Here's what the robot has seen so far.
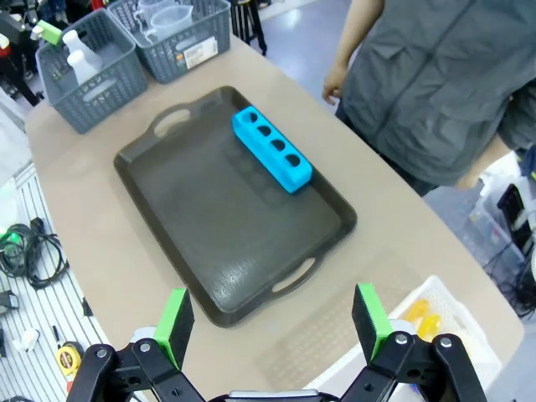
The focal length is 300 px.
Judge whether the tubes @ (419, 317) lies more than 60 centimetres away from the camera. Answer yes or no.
no
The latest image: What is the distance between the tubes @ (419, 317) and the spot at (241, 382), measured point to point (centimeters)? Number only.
29.4
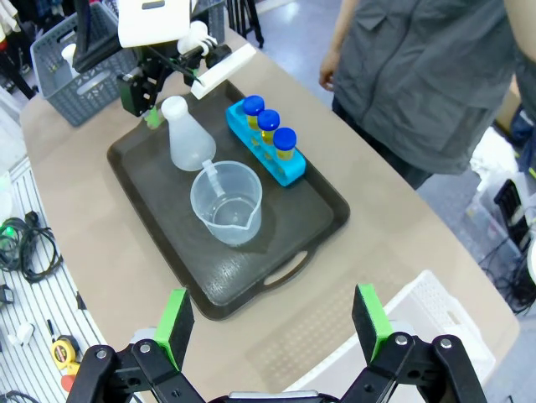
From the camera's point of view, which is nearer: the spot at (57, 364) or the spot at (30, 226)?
spot at (57, 364)
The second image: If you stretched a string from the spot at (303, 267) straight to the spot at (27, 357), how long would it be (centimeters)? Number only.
72.7
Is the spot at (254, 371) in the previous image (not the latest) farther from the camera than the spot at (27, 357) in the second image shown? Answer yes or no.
no
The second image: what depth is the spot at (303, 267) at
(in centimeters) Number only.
43.7
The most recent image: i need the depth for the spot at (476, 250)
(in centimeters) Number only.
134.7
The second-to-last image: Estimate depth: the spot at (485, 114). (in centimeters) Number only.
43.7
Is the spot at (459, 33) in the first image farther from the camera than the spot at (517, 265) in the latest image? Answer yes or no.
no
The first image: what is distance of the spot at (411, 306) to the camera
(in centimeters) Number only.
42.9
